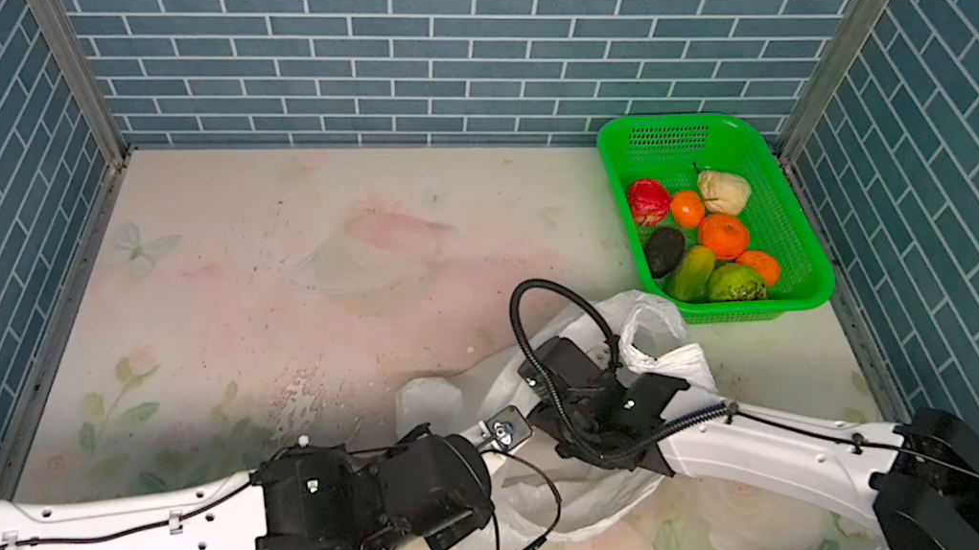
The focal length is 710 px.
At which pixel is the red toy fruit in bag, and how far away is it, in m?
(650, 202), 1.085 m
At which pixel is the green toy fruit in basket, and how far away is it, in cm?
(728, 281), 98.6 cm
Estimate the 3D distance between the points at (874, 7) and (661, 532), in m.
0.808
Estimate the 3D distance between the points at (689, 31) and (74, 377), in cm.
103.0
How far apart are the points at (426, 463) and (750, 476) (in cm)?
26.1
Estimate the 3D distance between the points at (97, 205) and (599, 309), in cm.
88.4
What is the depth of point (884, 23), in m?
1.037
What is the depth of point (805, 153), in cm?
124.8
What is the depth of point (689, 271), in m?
1.013
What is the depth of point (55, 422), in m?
0.922
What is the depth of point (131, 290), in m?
1.064
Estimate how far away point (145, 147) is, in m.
1.274
